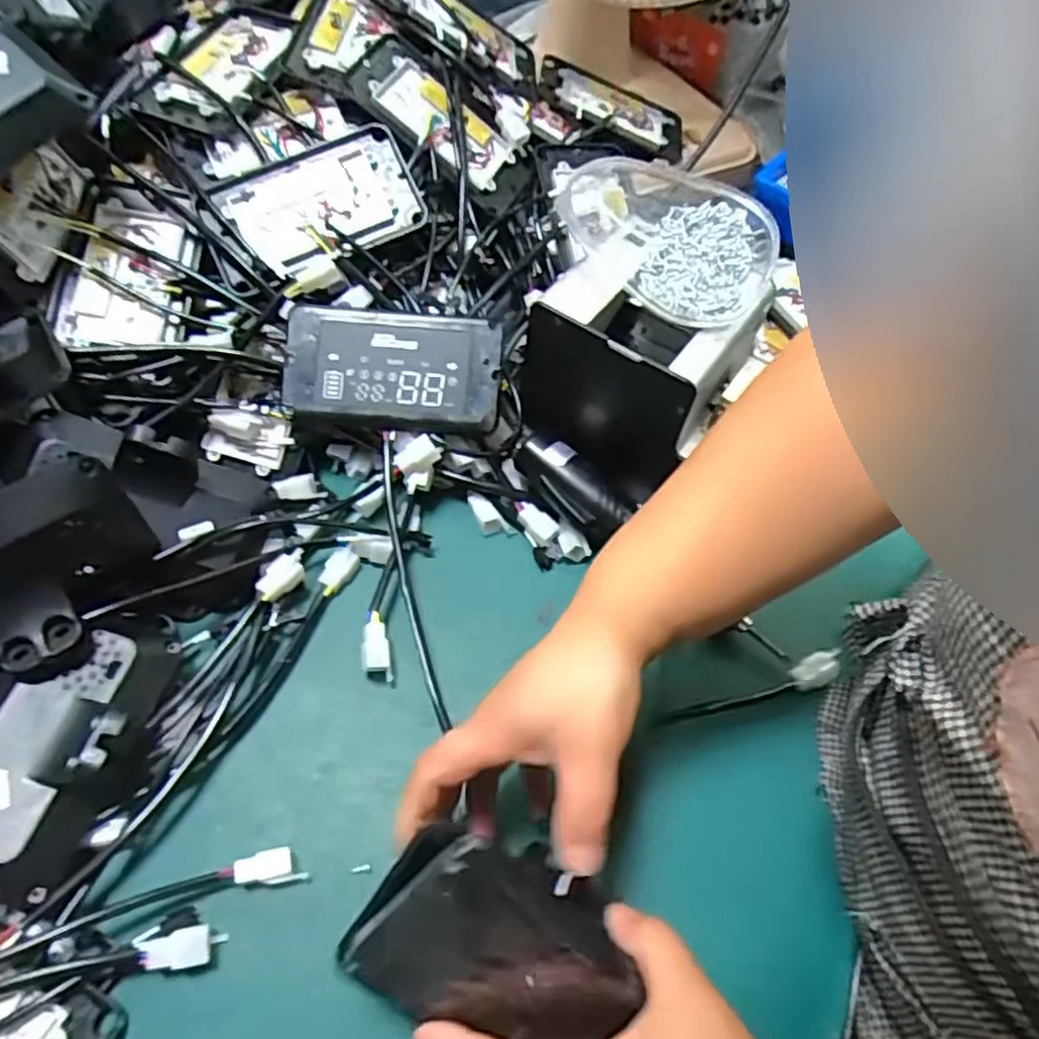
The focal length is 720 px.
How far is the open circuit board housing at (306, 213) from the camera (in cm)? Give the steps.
Edges: (239, 241), (406, 164)
Physical span ≈ 13.7 cm
Span in the image = √((406 − 239)² + (241 − 164)²) = 184 px
Distance from the camera = focal length × physical span / span in the image = 720 × 13.7 / 184 = 53.6 cm
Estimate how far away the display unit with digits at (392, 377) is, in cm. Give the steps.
Edges: (284, 363), (499, 380)
Physical span ≈ 15.5 cm
Span in the image = √((499 − 284)² + (380 − 363)²) = 216 px
Distance from the camera = focal length × physical span / span in the image = 720 × 15.5 / 216 = 51.7 cm
